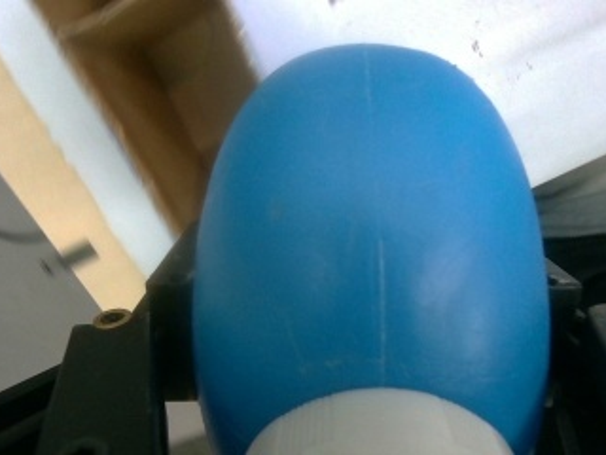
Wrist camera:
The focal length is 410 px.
Please tell me whether the spot at pixel (50, 300) or the spot at pixel (120, 226) is farther from the camera.
the spot at pixel (50, 300)

Please tell me whether the spot at pixel (177, 256) or the spot at pixel (447, 308) is farther from the camera.
the spot at pixel (177, 256)

Please tell me whether the spot at pixel (228, 234) or the spot at pixel (182, 167) is farther from the camera.
the spot at pixel (182, 167)

distance the spot at pixel (27, 321) and the spot at pixel (228, 234)
Answer in meters.
1.394m

